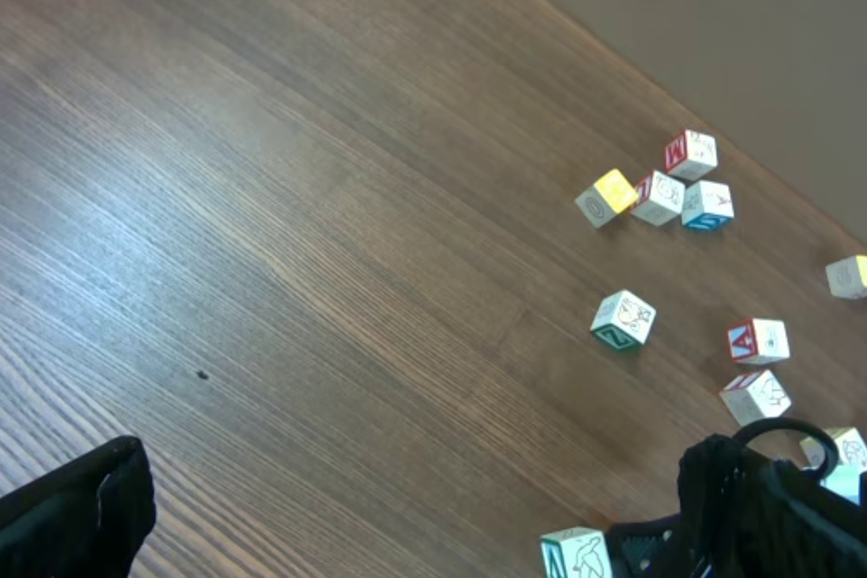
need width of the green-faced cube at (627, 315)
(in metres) 0.039 m
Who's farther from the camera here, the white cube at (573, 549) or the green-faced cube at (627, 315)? The green-faced cube
